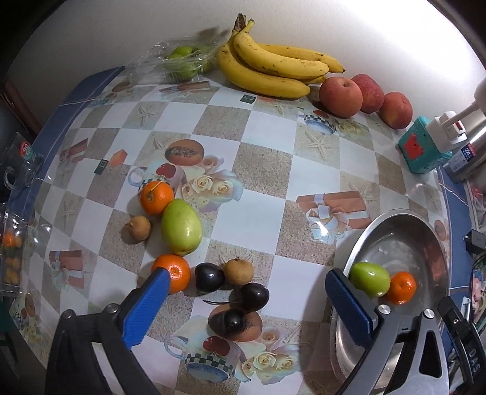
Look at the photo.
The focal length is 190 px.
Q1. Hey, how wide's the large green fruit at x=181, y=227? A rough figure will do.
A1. 0.04 m

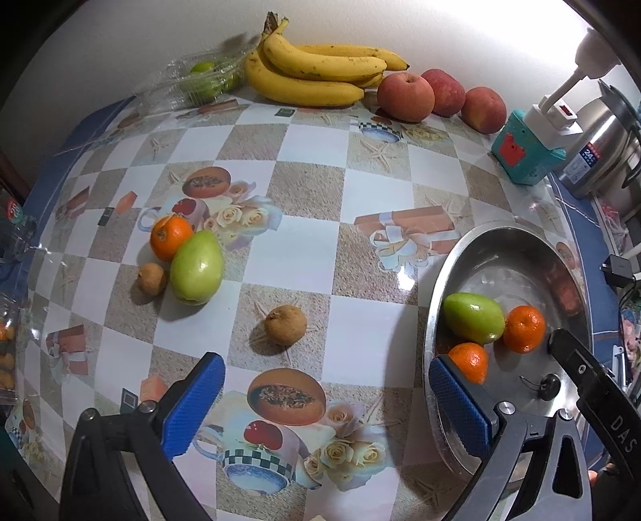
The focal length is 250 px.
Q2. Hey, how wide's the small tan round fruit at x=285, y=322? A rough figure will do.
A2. 0.03 m

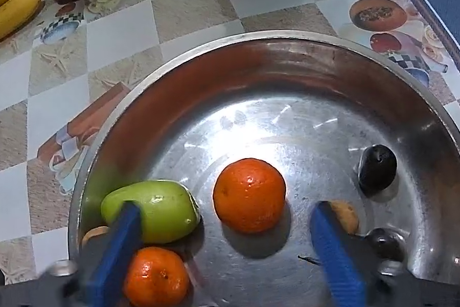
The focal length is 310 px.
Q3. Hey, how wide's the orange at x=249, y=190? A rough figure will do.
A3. 0.04 m

